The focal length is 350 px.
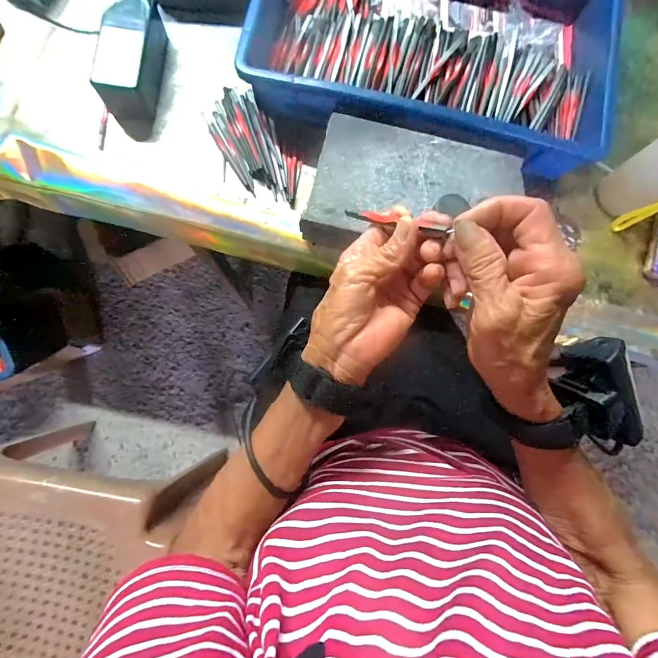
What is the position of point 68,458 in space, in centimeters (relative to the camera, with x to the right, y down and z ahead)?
(-66.0, 32.8, 87.4)

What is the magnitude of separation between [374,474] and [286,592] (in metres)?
0.12

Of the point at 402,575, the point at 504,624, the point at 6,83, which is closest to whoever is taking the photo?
the point at 504,624

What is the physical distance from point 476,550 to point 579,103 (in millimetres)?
510

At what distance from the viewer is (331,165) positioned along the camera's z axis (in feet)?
1.25

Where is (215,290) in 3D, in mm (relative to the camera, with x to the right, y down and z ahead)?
(-309, -105, 943)

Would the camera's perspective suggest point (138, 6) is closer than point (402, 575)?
No

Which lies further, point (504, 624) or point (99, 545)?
point (99, 545)

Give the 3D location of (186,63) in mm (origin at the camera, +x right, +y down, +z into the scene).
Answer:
(-181, -337, 443)

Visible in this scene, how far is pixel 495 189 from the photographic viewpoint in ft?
1.29

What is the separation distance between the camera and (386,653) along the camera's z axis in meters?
0.17

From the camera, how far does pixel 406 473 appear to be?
12.01 inches

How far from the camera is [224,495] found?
0.26 m

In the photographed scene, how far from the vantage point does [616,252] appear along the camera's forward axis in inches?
18.16

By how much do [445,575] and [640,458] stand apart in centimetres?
109.3

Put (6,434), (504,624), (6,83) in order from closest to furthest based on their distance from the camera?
1. (504,624)
2. (6,83)
3. (6,434)

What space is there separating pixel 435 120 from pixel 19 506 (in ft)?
2.44

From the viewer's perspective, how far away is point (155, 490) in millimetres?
513

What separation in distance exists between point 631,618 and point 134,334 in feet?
3.31

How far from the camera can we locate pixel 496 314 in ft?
0.62

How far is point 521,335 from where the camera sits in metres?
0.19

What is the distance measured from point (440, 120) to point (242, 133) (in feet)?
0.77

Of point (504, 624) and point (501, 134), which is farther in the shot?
point (501, 134)
